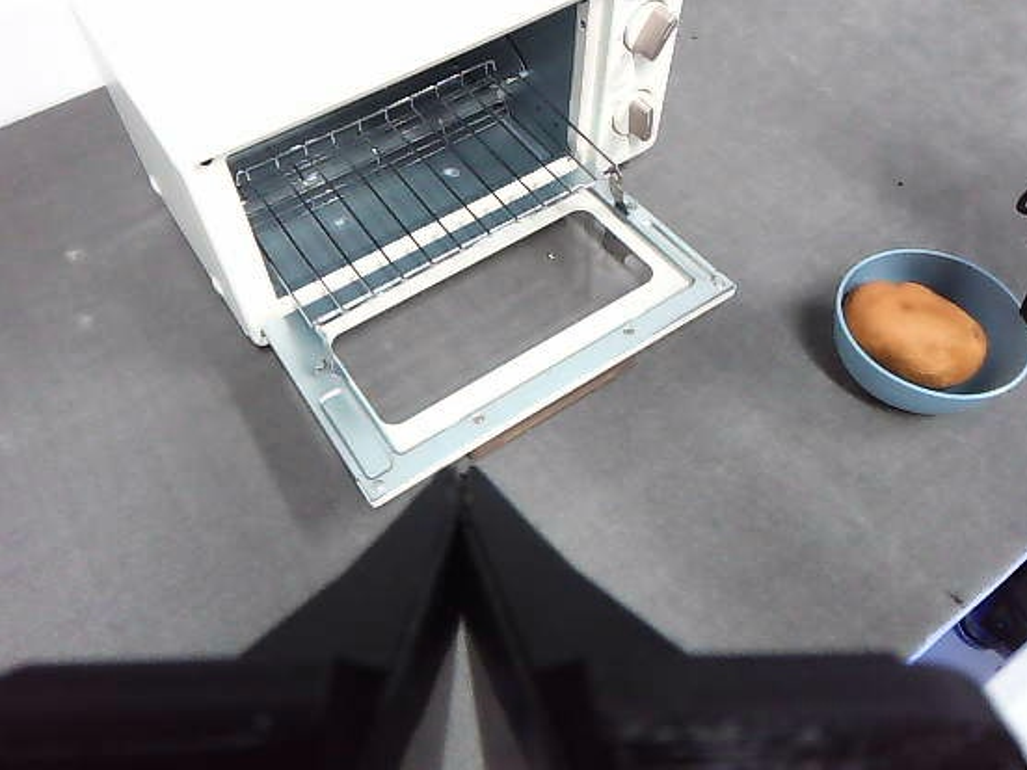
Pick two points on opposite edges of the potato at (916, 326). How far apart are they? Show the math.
Actual span ≈ 6.0 cm
Edge pixels: (891, 369), (936, 294)
Span in pixels = √((936 - 891)² + (369 - 294)²) = 87 px
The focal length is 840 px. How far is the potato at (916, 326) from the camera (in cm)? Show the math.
Depth = focal length × actual span / span in pixels = 840 × 6.0 / 87 = 57.9 cm
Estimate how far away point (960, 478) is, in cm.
54.2
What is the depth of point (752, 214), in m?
0.678
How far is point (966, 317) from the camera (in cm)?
55.2
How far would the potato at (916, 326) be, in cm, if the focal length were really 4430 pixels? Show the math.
Depth = focal length × actual span / span in pixels = 4430 × 6.0 / 87 = 305.5 cm
